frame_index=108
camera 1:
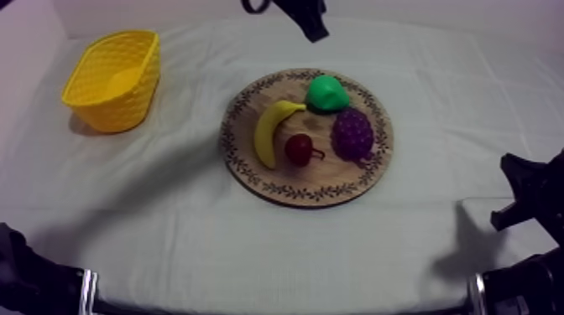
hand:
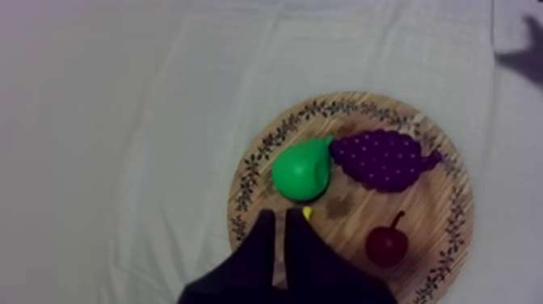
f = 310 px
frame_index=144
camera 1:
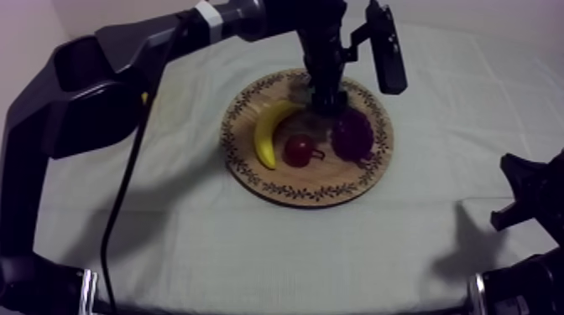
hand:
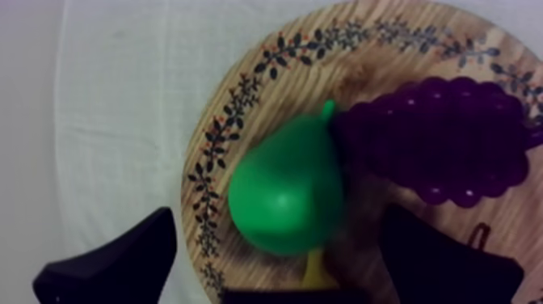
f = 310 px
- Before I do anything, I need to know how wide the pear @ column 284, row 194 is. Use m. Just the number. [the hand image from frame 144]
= 0.066
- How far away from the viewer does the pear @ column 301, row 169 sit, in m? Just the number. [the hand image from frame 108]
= 0.363
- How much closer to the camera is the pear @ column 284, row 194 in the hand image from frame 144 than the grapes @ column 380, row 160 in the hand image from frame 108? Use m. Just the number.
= 0.176
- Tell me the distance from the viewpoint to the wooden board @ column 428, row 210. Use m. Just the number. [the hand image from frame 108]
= 0.349
